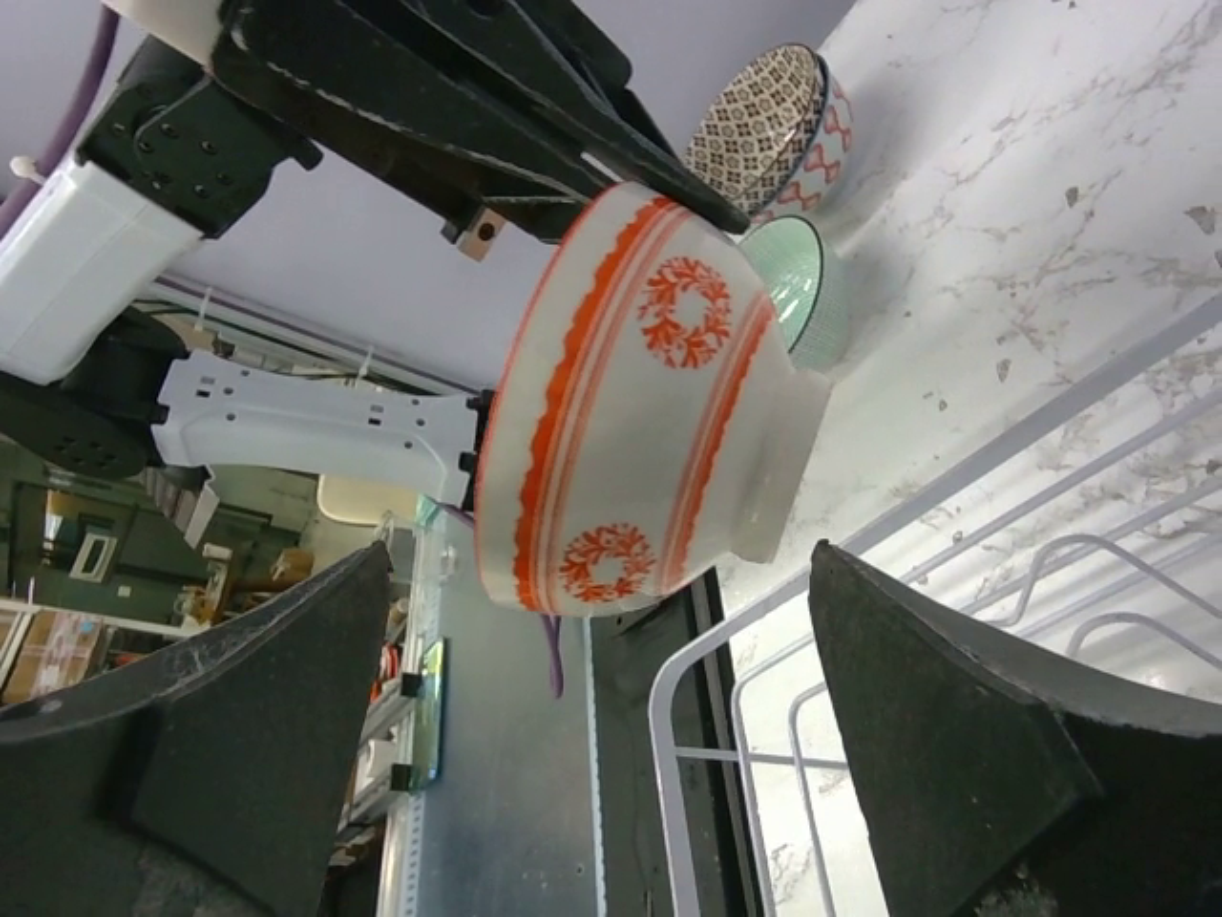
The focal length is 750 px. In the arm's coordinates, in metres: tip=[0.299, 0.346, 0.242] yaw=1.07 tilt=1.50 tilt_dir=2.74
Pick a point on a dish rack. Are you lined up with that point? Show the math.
Dish rack: pixel (1075, 530)
Where the gripper would land if it went straight down: (629, 573)
Offset right in the picture: about 0.003 m
Offset up in the picture: about 0.076 m
Picture right, in the arm's axes = (cos(yaw), sin(yaw)) = (cos(1.07), sin(1.07)) = (0.480, 0.877)
Picture up, in the arm's axes = (-sin(yaw), cos(yaw)) = (-0.877, 0.480)
Move = offset right * picture right + offset up * picture up = 0.003 * (0.480, 0.877) + 0.076 * (-0.877, 0.480) = (-0.065, 0.039) m
New position = tip + move = (0.299, 0.346) + (-0.065, 0.039) = (0.234, 0.385) m
Distance to move = sqrt((-0.065)^2 + 0.039^2) = 0.076 m
Lined up (within 0.02 m)? 0.076 >= 0.02, so no
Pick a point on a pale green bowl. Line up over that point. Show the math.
Pale green bowl: pixel (799, 272)
Where the gripper would land if it went straight down: (629, 573)
Offset right in the picture: about -0.078 m (as if seen from straight overhead; perspective puts the point's pixel right of the landing spot)
Offset up in the picture: about 0.280 m
Picture right, in the arm's axes = (cos(yaw), sin(yaw)) = (cos(1.07), sin(1.07)) = (0.480, 0.877)
Picture up, in the arm's axes = (-sin(yaw), cos(yaw)) = (-0.877, 0.480)
Move = offset right * picture right + offset up * picture up = -0.078 * (0.480, 0.877) + 0.280 * (-0.877, 0.480) = (-0.283, 0.066) m
New position = tip + move = (0.299, 0.346) + (-0.283, 0.066) = (0.016, 0.412) m
Distance to move = sqrt((-0.283)^2 + 0.066^2) = 0.291 m
Lined up already (within 0.02 m)? 0.291 >= 0.02, so no
